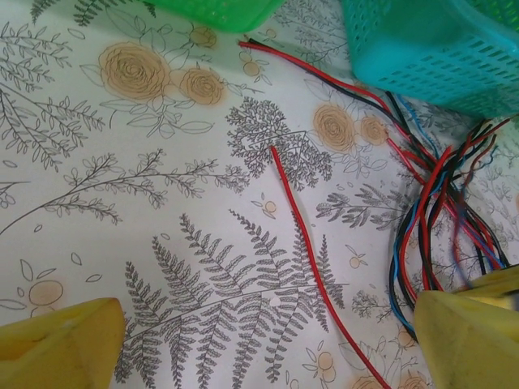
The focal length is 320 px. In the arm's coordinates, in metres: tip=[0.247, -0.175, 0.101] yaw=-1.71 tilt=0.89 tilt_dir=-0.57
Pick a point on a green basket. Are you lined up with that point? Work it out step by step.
Green basket: at (228, 15)
Where the gripper would land if lowered vertically: (193, 308)
Gap right in the picture ≈ 0.005 m
Gap up in the picture ≈ 0.176 m
Picture right, in the arm's axes = (cos(yaw), sin(yaw)) = (cos(-1.71), sin(-1.71)) = (-0.139, -0.990)
Picture up, in the arm's axes = (-sin(yaw), cos(yaw)) = (0.990, -0.139)
Move = gap right × picture right + gap up × picture up = 0.005 × (-0.139, -0.990) + 0.176 × (0.990, -0.139) = (0.174, -0.029) m
New position = tip + move = (0.247, -0.175) + (0.174, -0.029) = (0.421, -0.204) m
Length of the move = √(0.174² + (-0.029)²) = 0.176 m
Lined up (within 0.02 m)? 0.176 ≥ 0.02, so no
